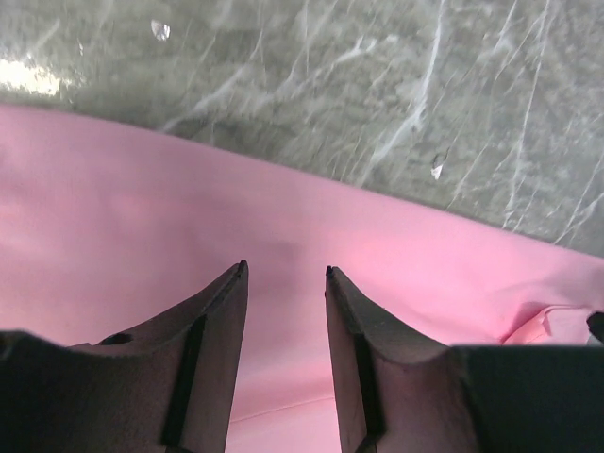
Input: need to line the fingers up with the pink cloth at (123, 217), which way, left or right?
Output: Left.
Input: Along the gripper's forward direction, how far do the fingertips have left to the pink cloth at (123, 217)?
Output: 0.018 m.
